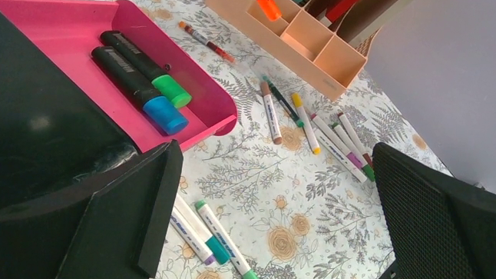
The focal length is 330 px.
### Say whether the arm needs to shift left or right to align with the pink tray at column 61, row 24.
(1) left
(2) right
(1) left

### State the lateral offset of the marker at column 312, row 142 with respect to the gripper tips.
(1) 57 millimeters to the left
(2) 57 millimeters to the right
(2) 57 millimeters to the right

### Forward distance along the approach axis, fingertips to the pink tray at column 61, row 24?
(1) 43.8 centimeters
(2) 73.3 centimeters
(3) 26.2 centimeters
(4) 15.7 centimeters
(4) 15.7 centimeters

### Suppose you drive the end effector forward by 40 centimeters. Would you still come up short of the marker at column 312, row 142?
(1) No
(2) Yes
(1) No

